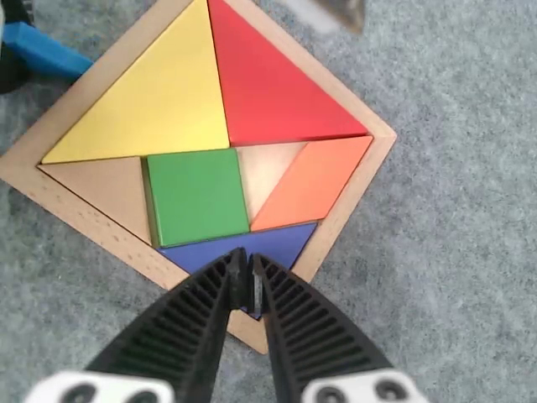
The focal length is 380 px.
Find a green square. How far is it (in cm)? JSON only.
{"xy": [197, 196], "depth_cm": 15.1}
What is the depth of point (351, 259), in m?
0.180
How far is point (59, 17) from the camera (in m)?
0.151
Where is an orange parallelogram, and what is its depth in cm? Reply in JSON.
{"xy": [310, 180], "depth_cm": 17.0}
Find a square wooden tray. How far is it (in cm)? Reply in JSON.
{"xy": [85, 214], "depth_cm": 13.9}
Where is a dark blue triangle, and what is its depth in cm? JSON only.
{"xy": [277, 243], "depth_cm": 16.1}
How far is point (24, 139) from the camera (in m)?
0.135
